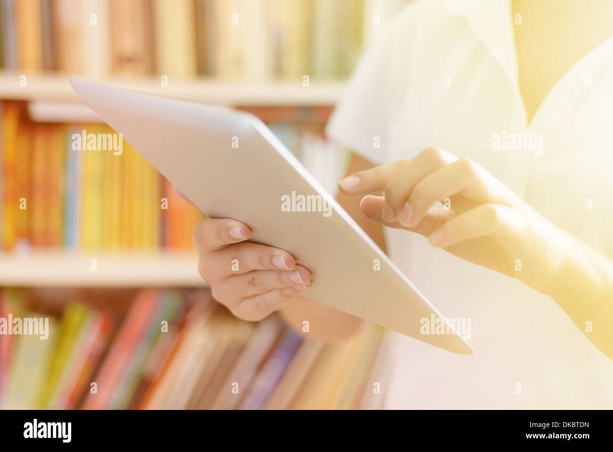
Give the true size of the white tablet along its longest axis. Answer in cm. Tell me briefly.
Around 27.0 centimeters, longest side.
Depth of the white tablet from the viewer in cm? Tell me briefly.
Its depth is about 35.1 centimeters.
